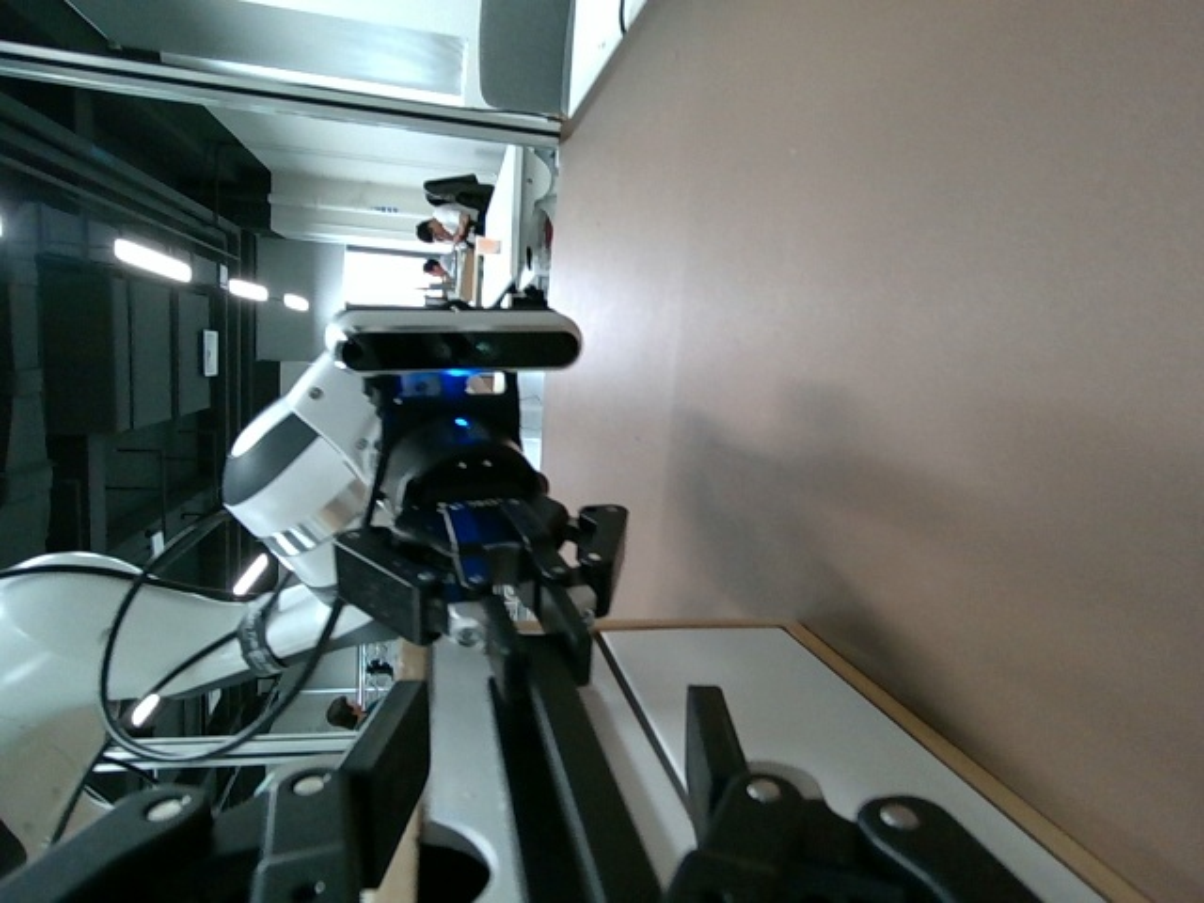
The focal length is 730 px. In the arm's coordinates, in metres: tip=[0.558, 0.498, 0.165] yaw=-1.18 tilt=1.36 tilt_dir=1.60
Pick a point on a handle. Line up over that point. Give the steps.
Handle: pixel (565, 772)
Where the gripper would land: (1143, 692)
Gap right in the picture ≈ -0.017 m
Gap up in the picture ≈ -0.015 m
Picture right, in the arm's axes = (cos(yaw), sin(yaw)) = (cos(-1.18), sin(-1.18)) = (0.381, -0.925)
Picture up, in the arm's axes = (-sin(yaw), cos(yaw)) = (0.925, 0.381)
Move = gap right × picture right + gap up × picture up = -0.017 × (0.381, -0.925) + (-0.015) × (0.925, 0.381) = (-0.020, 0.010) m
Goal = tip + move = (0.558, 0.498) + (-0.020, 0.010) = (0.538, 0.508) m
Distance to move = √((-0.020)² + 0.010²) = 0.022 m
Lined up before the move (within 0.02 m)? 0.022 ≥ 0.02, so no
